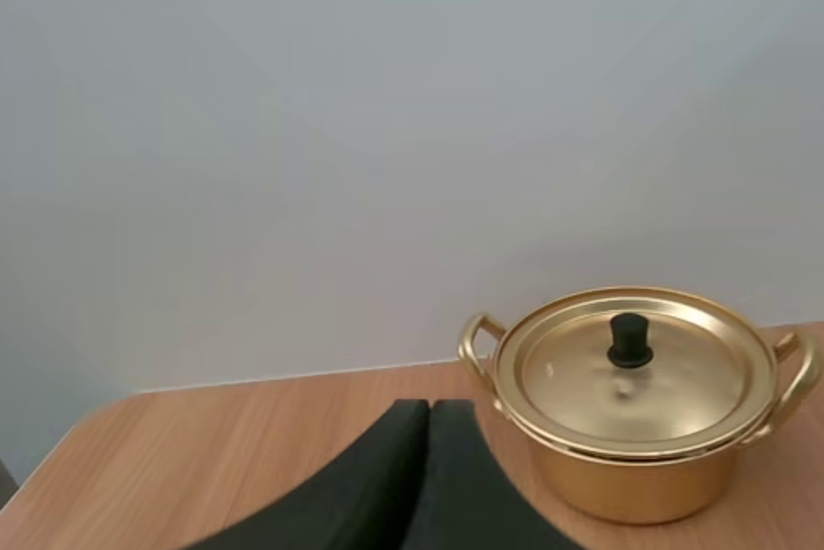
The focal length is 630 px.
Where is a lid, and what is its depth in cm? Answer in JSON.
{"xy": [610, 373], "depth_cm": 34.5}
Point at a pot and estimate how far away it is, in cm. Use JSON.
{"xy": [639, 390], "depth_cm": 33.0}
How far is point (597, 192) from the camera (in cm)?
46.9
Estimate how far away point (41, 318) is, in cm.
50.1
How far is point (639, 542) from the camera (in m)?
0.334
